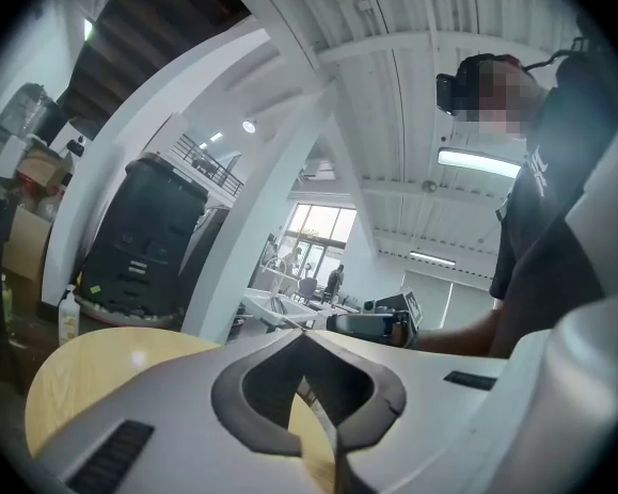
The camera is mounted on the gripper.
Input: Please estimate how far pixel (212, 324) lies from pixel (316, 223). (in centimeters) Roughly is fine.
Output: 512 cm.
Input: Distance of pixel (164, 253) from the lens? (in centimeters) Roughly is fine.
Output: 75 cm.
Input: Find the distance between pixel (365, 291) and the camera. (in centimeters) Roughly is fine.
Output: 470 cm.
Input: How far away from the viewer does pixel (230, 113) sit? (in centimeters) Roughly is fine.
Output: 389 cm.
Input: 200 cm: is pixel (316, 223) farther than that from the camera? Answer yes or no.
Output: Yes.
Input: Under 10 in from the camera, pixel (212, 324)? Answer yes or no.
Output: No.
